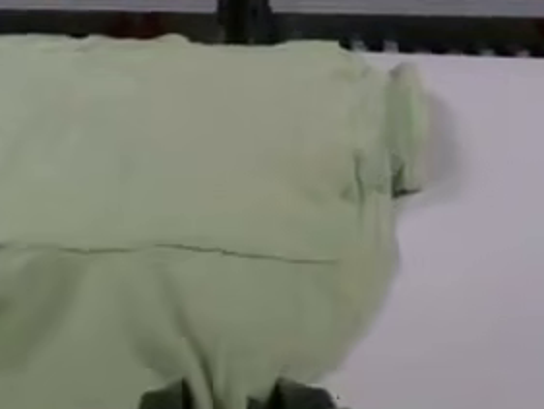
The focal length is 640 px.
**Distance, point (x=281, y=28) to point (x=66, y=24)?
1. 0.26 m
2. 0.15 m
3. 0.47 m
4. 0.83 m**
3. 0.47 m

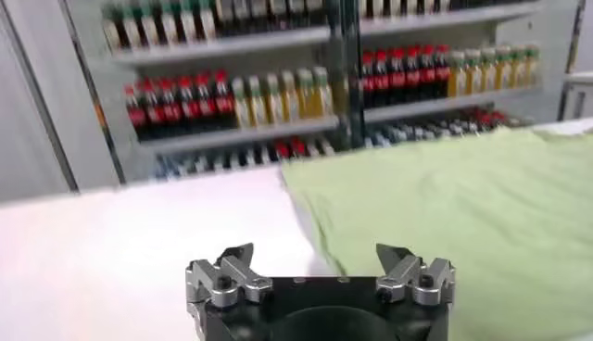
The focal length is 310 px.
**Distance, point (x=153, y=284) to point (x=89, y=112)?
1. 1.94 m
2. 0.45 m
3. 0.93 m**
1. 1.94 m

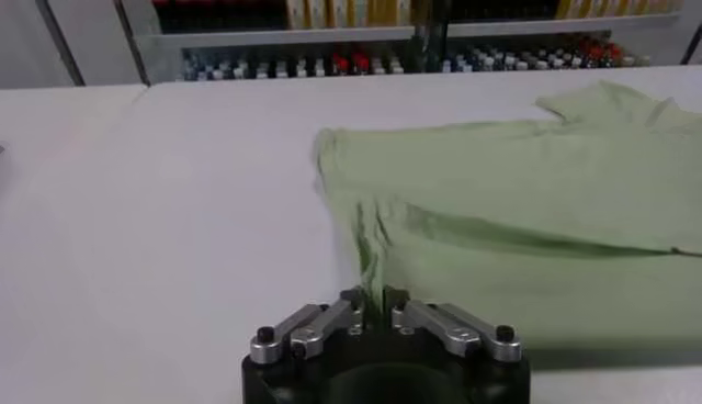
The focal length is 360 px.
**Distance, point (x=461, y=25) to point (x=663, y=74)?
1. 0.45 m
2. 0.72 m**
2. 0.72 m

